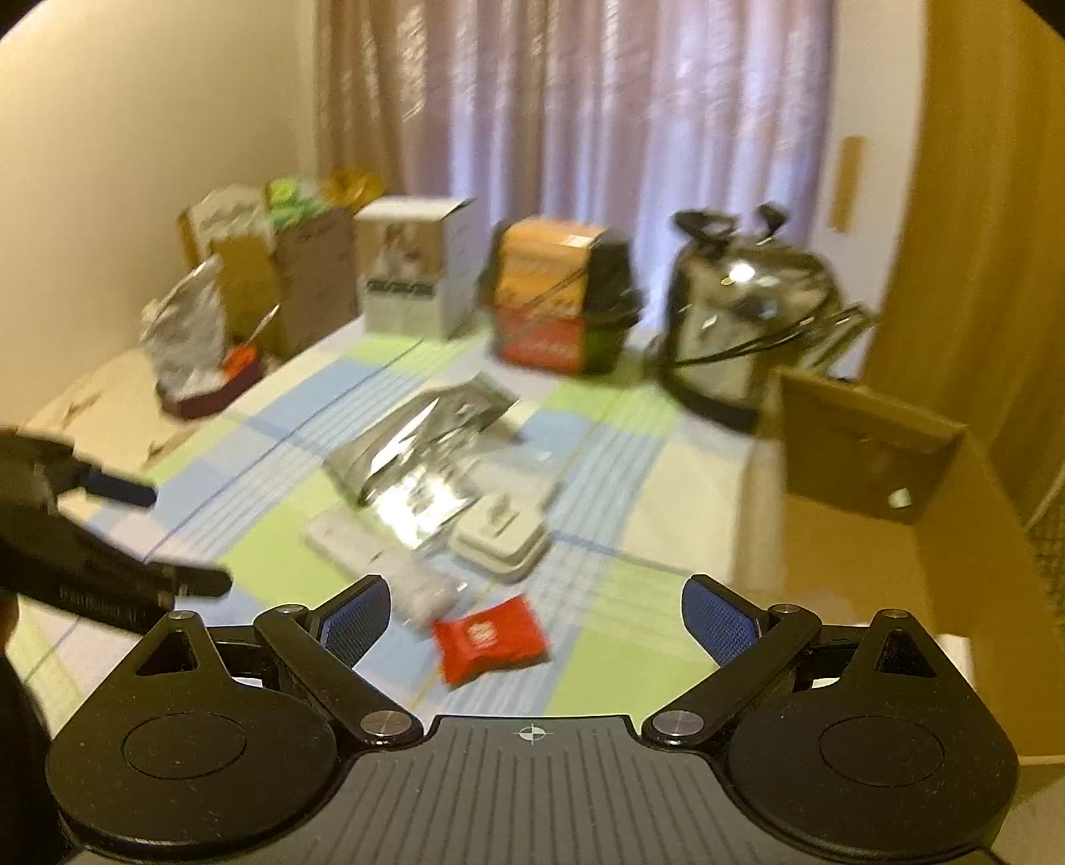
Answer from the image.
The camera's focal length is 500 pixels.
1. Can you measure the red sachet at (504,635) to the steel kettle at (752,305)? Give it in mm. Reply in plain English.
The 3D distance between the red sachet at (504,635) and the steel kettle at (752,305) comes to 401 millimetres.
2. Tell me the distance between the camera and the cardboard box at (419,250). Give it in mm. Reply in plain English.
The distance from the camera to the cardboard box at (419,250) comes out to 596 millimetres.
3. Is it the red sachet or the steel kettle that's closer to the camera? Reply in plain English.
From the camera's viewpoint, the closer of the red sachet and the steel kettle is the red sachet.
4. Actual length of the red sachet, please. Give it in mm. Reply in plain English.
In the real world, the longest dimension of the red sachet is about 67 millimetres.
